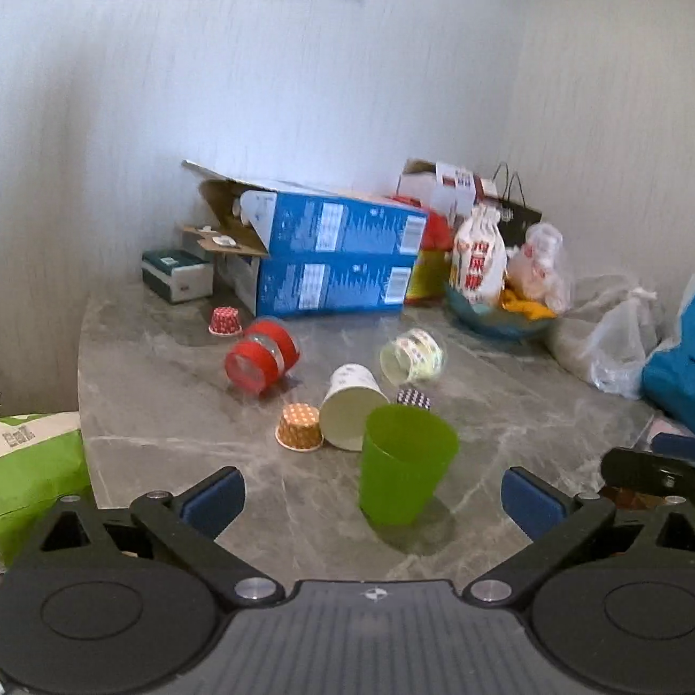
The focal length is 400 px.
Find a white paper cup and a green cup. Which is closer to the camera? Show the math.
White paper cup: pixel (352, 396), depth ≈ 36.7 cm
Green cup: pixel (409, 447), depth ≈ 32.4 cm
Depths: 32.4 < 36.7
Closer: green cup
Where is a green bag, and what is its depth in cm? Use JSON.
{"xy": [35, 471], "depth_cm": 32.6}
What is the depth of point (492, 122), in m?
1.01
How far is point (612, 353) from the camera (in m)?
0.64
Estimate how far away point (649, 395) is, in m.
0.64
